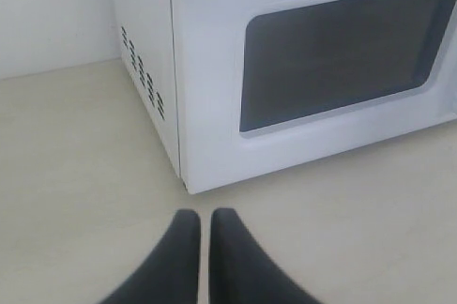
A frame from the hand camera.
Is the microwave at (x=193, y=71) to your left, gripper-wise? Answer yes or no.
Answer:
yes
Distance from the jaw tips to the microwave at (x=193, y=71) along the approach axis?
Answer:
255 mm
